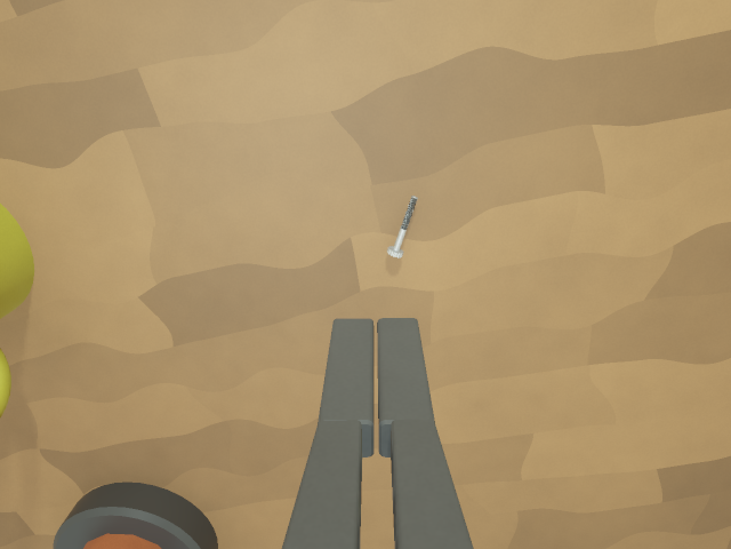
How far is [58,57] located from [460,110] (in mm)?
159

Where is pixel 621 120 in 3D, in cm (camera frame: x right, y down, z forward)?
(10.1, -6.1, 19.4)

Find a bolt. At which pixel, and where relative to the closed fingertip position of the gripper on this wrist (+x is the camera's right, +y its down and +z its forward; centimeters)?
[402, 231], offset (1.4, -3.2, 9.5)

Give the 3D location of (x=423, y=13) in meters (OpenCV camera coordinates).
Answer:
(0.021, -0.096, 0.182)

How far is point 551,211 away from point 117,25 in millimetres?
188

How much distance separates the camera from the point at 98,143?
0.677ft

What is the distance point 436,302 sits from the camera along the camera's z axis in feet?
0.752

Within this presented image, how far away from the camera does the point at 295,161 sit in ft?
0.676

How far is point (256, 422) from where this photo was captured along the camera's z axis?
262mm

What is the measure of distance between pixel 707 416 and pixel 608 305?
8.7 cm

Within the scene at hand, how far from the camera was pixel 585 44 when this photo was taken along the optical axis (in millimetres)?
184

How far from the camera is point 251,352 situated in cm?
24.4

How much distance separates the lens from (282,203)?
0.213 meters

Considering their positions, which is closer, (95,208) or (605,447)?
(95,208)

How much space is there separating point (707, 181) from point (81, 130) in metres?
0.259

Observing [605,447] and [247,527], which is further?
[247,527]

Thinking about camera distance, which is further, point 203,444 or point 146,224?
point 203,444

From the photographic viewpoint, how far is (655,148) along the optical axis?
19.8 centimetres
